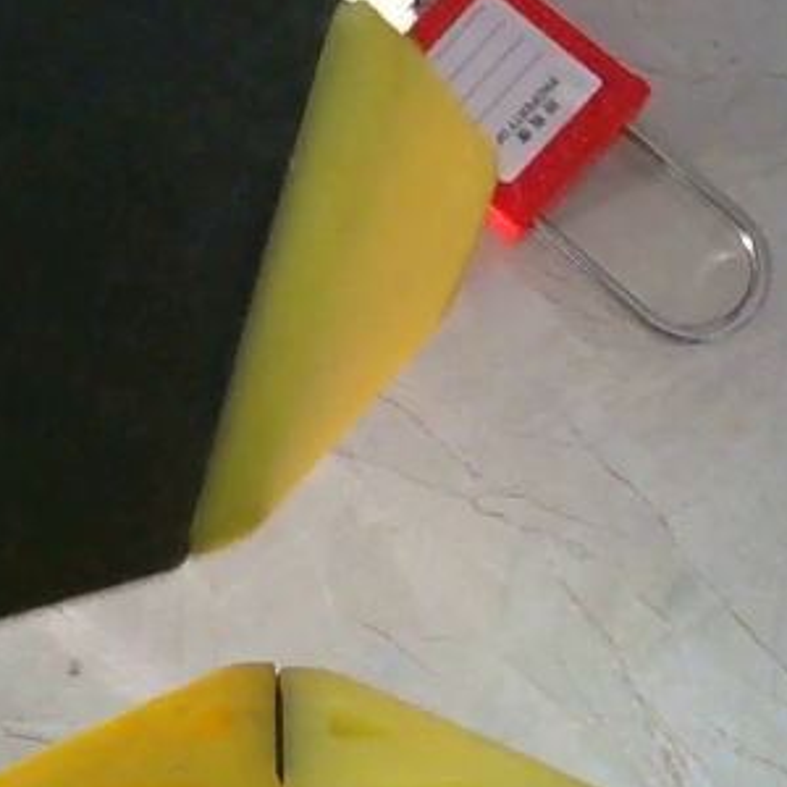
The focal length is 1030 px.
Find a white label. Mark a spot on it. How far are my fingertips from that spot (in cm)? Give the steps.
Where the fingertips would meet: at (277, 725), depth: about 9.3 cm
White label: at (510, 72), depth: about 20.3 cm
Ahead = object depth - fingertip depth = 20.3 - 9.3 = 11.0 cm
Right of the fingertips: about 4.8 cm
Down from the fingertips: about -8.7 cm
Total distance = sqrt(ahead^2 + right^2 + down^2) = sqrt(11.0^2 + 4.8^2 + (-8.7)^2) = 14.8 cm
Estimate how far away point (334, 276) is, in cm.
6.2
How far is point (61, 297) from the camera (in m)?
0.052
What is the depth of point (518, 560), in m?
0.215
